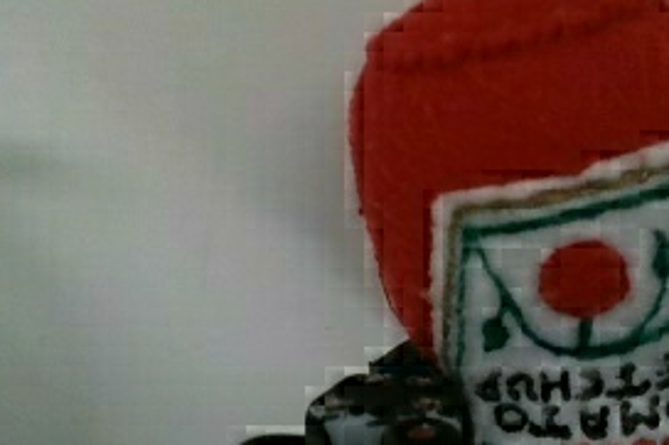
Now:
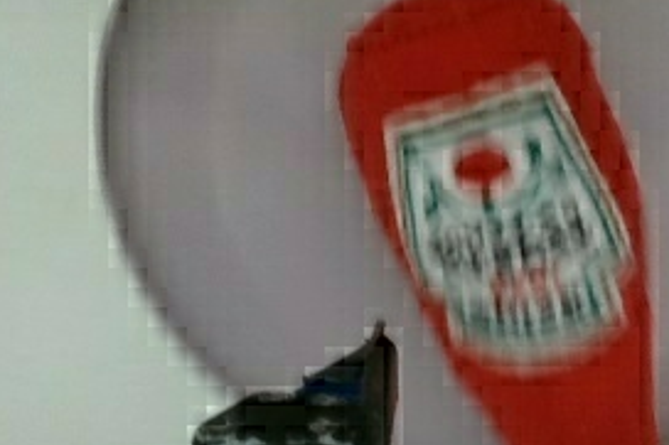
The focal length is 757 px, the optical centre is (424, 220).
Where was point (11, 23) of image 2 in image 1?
out of view
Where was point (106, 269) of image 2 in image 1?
out of view
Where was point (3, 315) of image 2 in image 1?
out of view
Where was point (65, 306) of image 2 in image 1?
out of view
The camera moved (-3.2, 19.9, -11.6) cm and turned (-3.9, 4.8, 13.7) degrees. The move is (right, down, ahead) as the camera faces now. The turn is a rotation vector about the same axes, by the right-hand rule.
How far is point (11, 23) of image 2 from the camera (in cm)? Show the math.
In image 1: out of view, so can't triangulate
Estimated depth: about 23.7 cm
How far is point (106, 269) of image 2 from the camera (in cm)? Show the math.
In image 1: out of view, so can't triangulate
Estimated depth: about 24.0 cm
